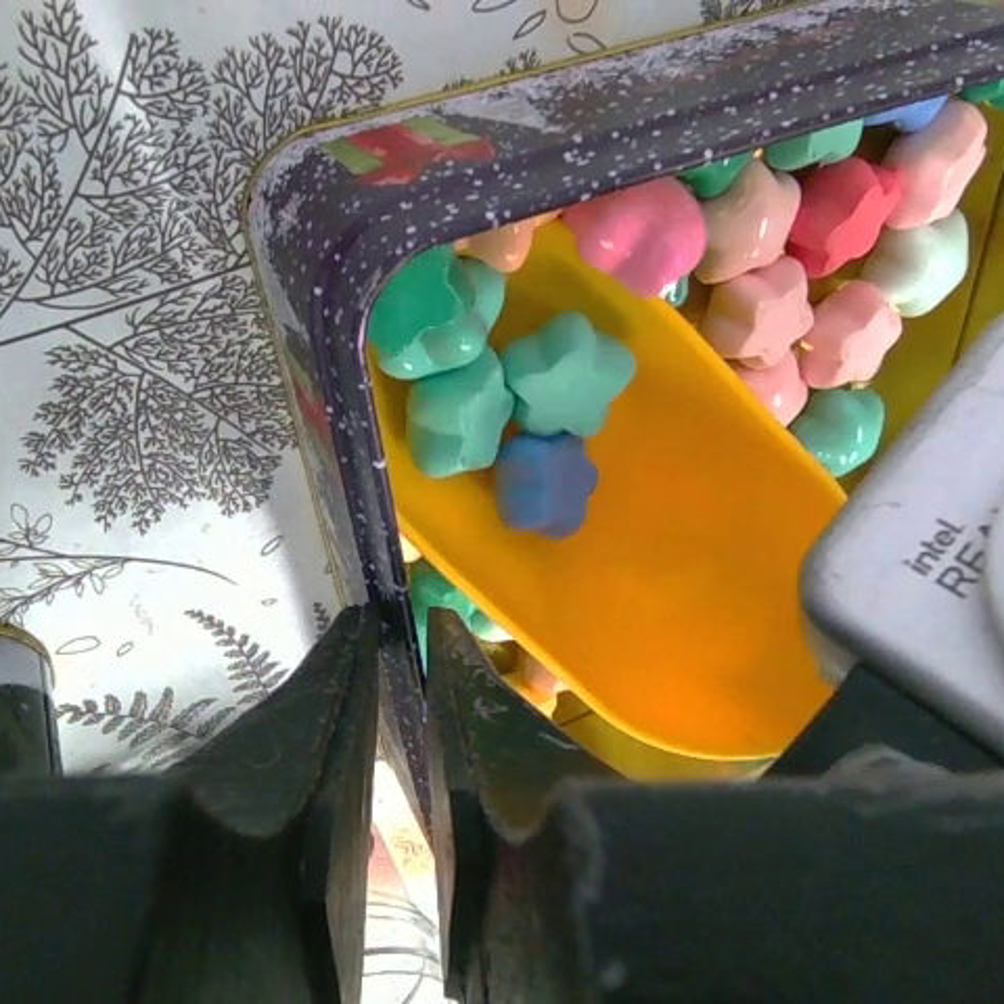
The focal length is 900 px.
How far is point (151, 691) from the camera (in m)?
0.196
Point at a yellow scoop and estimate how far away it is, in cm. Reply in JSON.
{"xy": [649, 605], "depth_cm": 17.3}
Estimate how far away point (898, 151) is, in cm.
17.1
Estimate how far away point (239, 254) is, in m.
0.151
